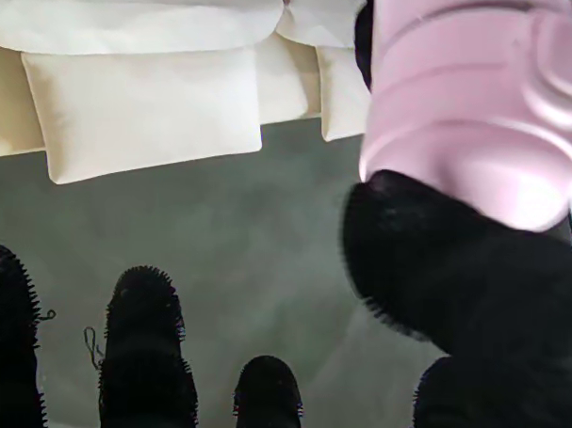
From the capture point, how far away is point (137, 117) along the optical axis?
642mm

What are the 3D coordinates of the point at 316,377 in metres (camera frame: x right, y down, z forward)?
(0.046, 0.256, 0.804)

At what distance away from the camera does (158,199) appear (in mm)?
666

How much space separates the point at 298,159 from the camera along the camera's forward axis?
81.3cm

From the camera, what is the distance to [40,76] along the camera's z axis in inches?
22.38

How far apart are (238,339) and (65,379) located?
0.795 feet

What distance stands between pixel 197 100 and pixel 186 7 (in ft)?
0.389

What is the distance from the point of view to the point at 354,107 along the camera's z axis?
864mm

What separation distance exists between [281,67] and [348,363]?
0.487 metres

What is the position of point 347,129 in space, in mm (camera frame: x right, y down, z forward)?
(100, -140, 861)

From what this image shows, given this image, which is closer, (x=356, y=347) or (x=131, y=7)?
(x=131, y=7)

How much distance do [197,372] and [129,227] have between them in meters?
0.214

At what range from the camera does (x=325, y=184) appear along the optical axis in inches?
33.43

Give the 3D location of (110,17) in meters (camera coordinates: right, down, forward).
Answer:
(-0.209, -0.234, 0.607)

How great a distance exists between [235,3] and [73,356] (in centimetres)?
50.6

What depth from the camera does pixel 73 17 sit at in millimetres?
578

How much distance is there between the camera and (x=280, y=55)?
2.555ft

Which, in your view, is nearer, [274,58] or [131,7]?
[131,7]

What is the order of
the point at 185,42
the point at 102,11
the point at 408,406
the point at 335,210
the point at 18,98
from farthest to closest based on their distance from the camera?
the point at 408,406
the point at 335,210
the point at 185,42
the point at 102,11
the point at 18,98

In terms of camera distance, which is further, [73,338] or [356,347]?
[356,347]

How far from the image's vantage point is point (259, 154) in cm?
77.1

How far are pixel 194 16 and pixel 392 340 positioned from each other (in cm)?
63.4

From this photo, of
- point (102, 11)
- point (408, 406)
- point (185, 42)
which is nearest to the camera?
point (102, 11)
